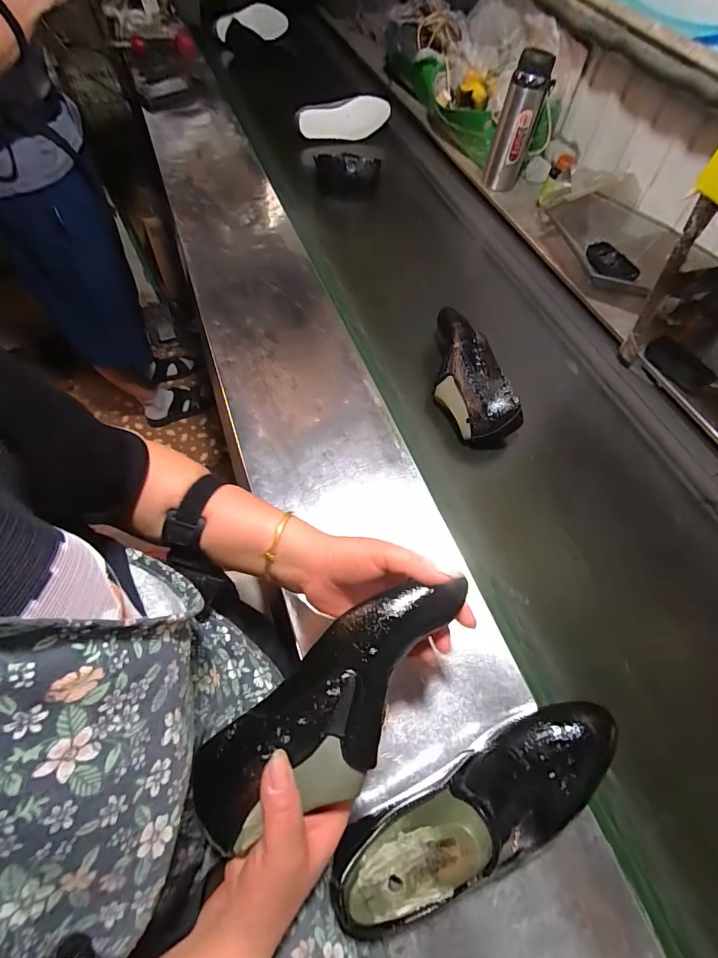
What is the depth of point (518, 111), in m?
0.858
